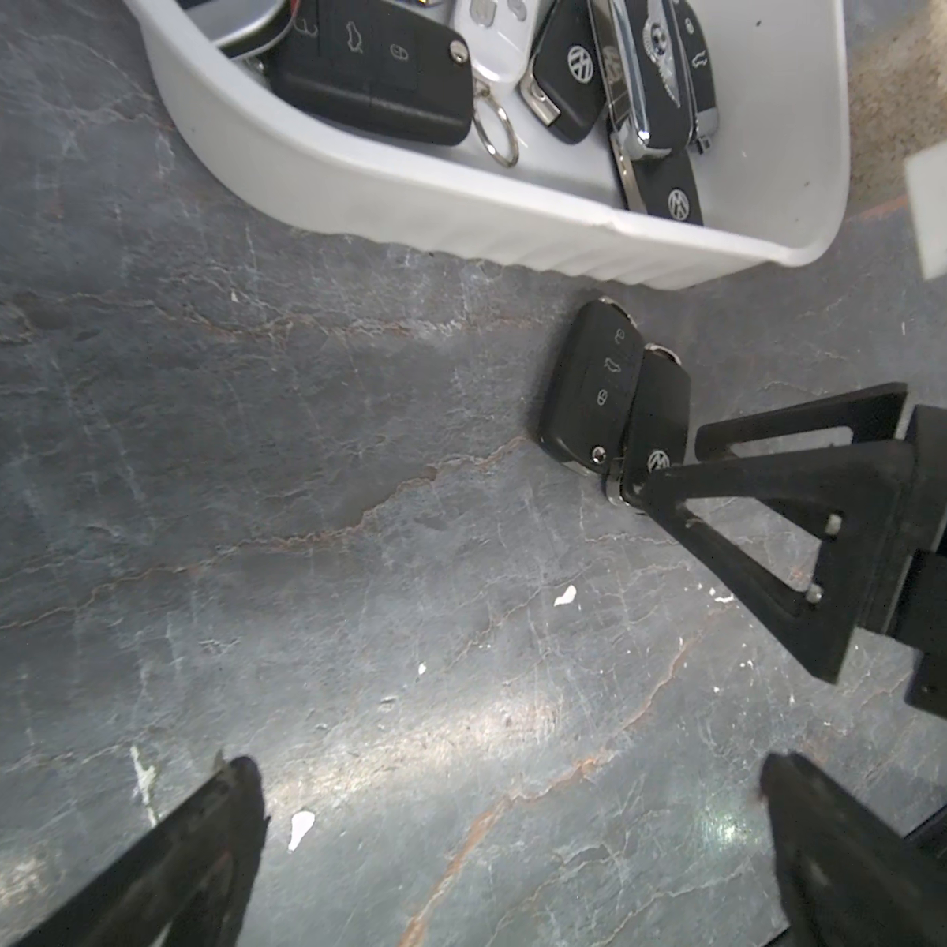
Q1. The white storage box @ (337,182) — how far ahead of the fingertips along the approach axis? Report lengths in centimeters. A rough figure will do. Don't use digits.
A1. Seven centimetres.

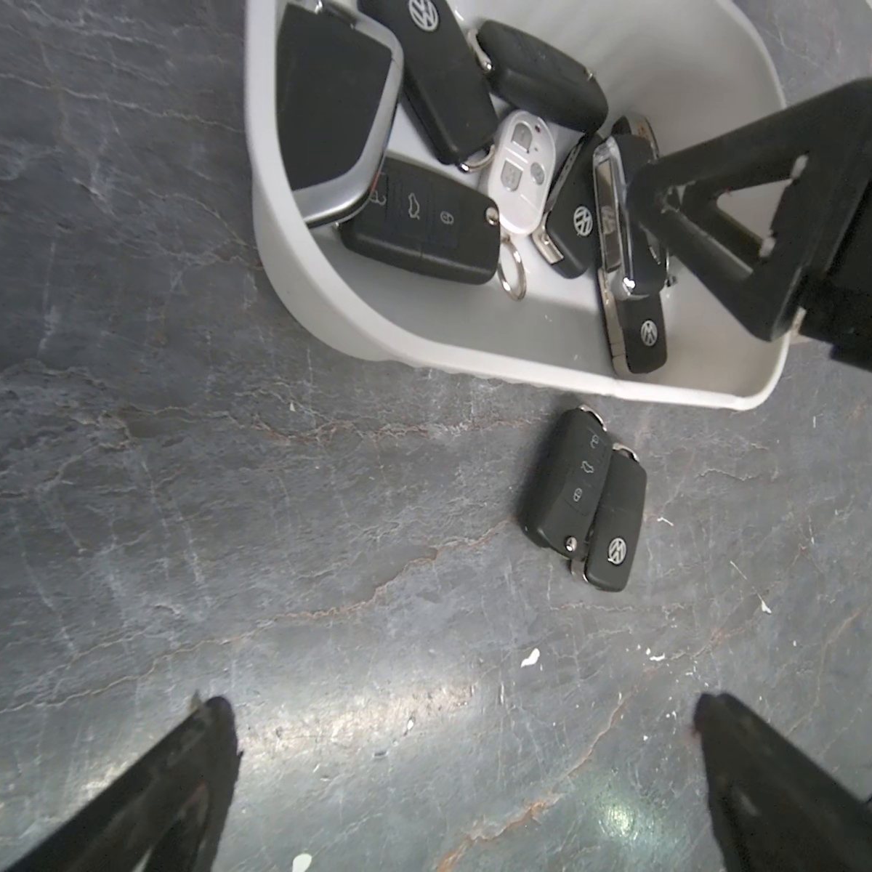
Q2. The black key @ (425,225) — how far ahead of the fingertips along the approach axis? Report lengths in centimeters. A rough figure will do. Don't use digits.
A2. Thirteen centimetres.

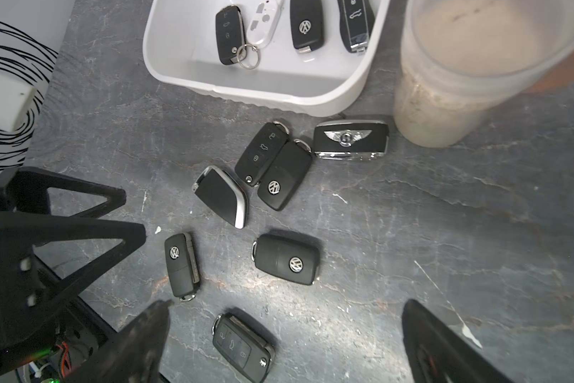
Q3. The black flip key @ (306,16) — how far ahead of the fingertips along the approach axis? Report lengths in centimeters. A rough figure will do. Don't use digits.
A3. Twenty-two centimetres.

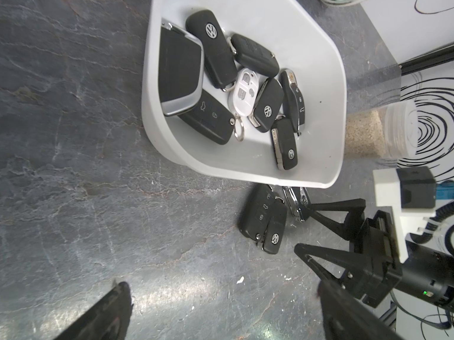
Q4. The car key @ (253,55) — how far ahead of the fingertips along the approach axis? Report lengths in centimeters. A rough figure will do. Don't use digits.
A4. Nineteen centimetres.

